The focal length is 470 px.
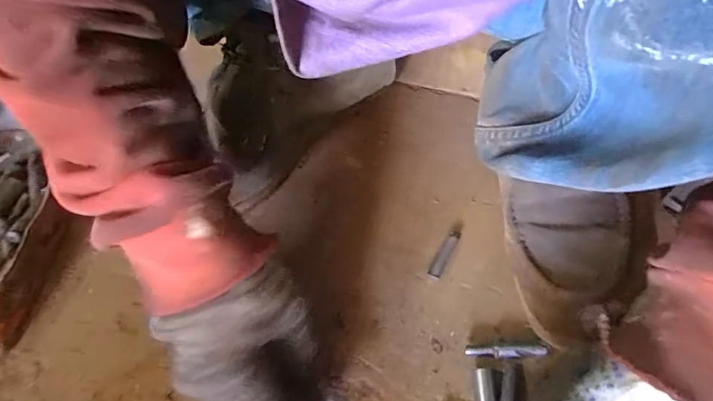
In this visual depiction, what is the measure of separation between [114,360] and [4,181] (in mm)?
217

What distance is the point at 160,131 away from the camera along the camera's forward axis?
27.0 centimetres

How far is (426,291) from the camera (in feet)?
1.282

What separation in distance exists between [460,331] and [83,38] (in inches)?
12.07

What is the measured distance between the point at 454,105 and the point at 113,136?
0.327 metres

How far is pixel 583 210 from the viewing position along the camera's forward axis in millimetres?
357

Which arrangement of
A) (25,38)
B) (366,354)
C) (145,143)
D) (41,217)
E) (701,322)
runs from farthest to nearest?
(41,217) > (366,354) > (145,143) > (25,38) > (701,322)

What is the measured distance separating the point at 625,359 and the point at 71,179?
11.65 inches

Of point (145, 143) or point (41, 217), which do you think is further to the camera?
point (41, 217)

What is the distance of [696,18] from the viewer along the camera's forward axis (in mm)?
100

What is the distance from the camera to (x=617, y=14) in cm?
12.7

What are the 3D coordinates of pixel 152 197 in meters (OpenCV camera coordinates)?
(-0.107, -0.002, 0.267)

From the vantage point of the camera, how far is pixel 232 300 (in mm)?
283

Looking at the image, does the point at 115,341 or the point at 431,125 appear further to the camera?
the point at 431,125

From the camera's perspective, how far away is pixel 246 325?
0.934 feet

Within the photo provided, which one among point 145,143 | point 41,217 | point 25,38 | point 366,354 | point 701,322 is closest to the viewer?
point 701,322

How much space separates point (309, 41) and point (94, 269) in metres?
0.321

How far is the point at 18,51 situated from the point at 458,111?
35.7cm

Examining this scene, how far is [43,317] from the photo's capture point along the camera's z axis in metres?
0.417

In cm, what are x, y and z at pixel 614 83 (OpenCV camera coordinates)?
(10.7, -4.8, 18.5)

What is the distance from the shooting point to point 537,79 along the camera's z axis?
1.005ft

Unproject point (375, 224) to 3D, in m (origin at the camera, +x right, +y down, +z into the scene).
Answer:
(0.020, 0.022, 0.427)

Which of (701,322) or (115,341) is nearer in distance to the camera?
(701,322)
